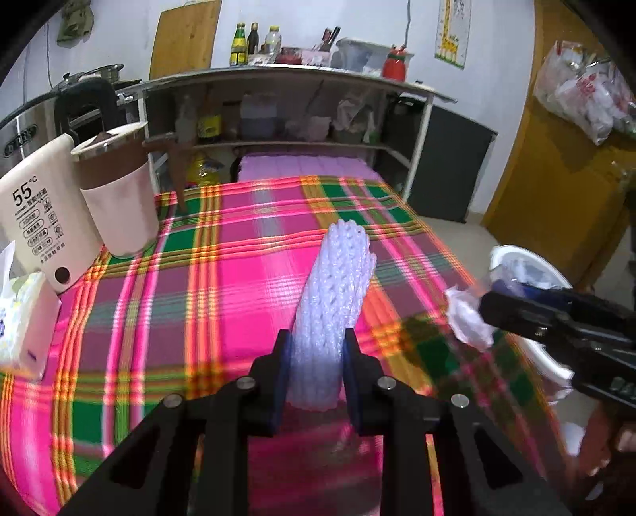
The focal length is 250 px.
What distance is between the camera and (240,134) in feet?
3.007

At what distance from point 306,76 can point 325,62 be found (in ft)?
1.014

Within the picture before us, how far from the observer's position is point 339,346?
4.30 inches

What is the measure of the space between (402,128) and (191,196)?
1.054m

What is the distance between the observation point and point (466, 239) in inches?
49.17

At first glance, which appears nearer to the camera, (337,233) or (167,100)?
(337,233)

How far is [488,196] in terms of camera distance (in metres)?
1.280

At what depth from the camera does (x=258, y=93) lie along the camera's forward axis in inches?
31.65

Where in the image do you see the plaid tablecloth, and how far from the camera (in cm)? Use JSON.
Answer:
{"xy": [222, 294], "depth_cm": 19.8}

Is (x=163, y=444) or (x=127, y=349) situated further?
(x=127, y=349)

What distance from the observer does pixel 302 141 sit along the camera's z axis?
0.940 meters

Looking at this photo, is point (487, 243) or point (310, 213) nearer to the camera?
point (310, 213)

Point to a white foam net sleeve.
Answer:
(338, 286)

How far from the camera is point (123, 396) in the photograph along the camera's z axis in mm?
118

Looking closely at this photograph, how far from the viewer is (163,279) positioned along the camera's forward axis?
0.200 m

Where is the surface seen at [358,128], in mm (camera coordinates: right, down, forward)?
(199, -653, 958)

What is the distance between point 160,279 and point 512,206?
1722 mm

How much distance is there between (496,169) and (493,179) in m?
0.076

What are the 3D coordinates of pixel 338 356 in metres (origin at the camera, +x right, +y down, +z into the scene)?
(0.011, 0.038, 0.107)
